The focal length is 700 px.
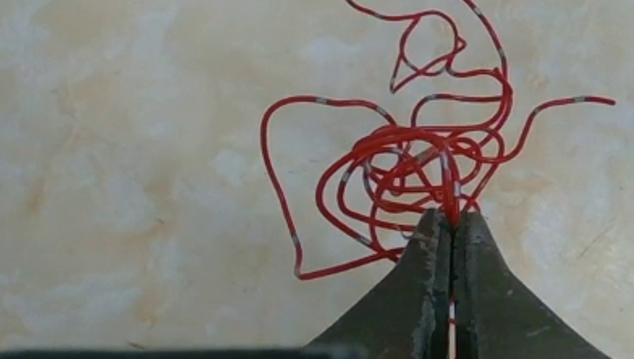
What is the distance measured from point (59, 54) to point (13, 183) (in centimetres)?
6.2

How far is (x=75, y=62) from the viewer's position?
0.34 m

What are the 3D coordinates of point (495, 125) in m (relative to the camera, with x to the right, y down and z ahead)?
(0.078, -0.023, 0.295)

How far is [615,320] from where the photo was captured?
0.28 meters

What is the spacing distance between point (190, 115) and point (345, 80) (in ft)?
0.24

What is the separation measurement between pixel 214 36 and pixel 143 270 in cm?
11.0

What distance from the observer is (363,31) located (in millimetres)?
312

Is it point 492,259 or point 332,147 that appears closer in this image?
point 492,259

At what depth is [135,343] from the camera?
1.097 feet

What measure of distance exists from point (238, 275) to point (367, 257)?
2.29 inches

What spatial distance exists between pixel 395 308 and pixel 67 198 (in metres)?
0.28

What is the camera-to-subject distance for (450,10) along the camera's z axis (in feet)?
0.99

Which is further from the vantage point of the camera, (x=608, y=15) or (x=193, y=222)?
(x=193, y=222)

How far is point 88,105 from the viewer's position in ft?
1.12

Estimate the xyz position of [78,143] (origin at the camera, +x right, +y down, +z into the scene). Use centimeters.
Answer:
(-10.5, -1.7, 34.3)

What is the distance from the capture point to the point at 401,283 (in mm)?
104

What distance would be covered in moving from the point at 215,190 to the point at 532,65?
0.497 feet

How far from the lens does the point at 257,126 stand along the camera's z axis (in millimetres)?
323

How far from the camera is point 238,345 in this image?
32.3 centimetres

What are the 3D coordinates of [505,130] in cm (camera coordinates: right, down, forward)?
(8.2, -2.1, 29.6)

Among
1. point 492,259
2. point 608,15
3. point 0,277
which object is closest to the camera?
point 492,259

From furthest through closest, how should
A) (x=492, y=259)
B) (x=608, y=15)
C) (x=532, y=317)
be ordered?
1. (x=608, y=15)
2. (x=492, y=259)
3. (x=532, y=317)

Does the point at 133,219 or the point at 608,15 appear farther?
the point at 133,219
